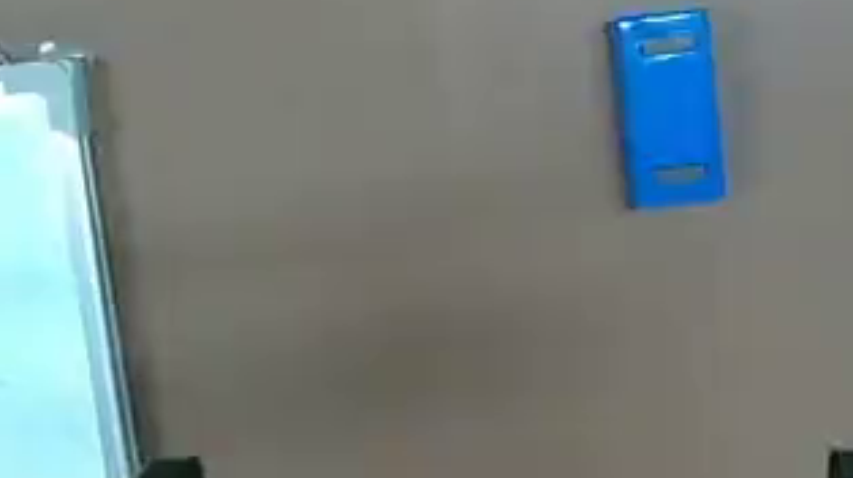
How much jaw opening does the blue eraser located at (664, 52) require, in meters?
0.054 m
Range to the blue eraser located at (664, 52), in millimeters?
584 mm
